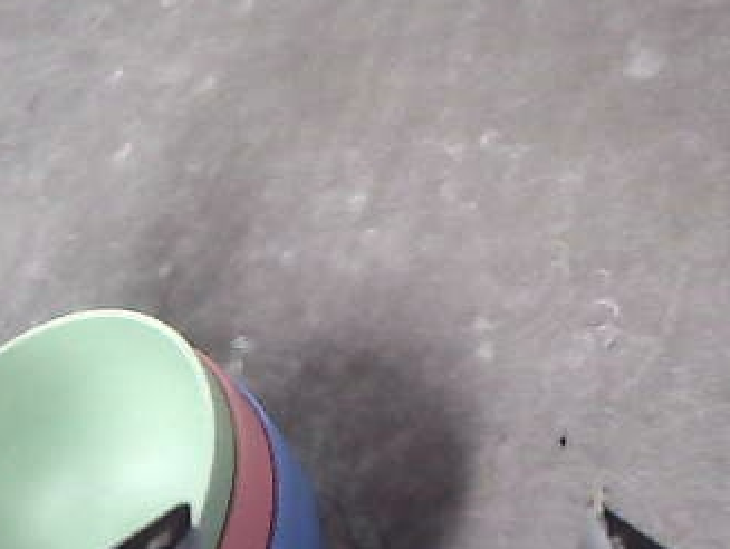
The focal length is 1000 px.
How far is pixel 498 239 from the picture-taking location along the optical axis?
42.7 cm

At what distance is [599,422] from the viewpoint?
0.36 meters

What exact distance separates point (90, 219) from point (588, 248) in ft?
1.00

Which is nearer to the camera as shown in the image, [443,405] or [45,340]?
[45,340]

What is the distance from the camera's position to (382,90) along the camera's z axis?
0.52 meters

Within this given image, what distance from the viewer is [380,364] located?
16.50 inches

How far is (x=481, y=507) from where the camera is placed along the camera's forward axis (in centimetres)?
35.9

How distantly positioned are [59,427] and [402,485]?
0.430 feet

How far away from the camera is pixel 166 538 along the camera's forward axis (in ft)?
0.37

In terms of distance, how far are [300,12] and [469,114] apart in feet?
0.54

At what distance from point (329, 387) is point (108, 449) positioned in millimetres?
95

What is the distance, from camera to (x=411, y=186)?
0.47 metres

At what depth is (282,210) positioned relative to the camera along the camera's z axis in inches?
19.90

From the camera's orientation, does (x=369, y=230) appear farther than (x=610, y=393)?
Yes

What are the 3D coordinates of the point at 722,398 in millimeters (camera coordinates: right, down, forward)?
(122, 42, 340)

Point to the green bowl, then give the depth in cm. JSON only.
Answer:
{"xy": [27, 485], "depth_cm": 37.9}

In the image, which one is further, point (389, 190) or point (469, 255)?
point (389, 190)

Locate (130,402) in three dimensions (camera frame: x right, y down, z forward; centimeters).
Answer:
(-8.6, 4.7, 37.0)
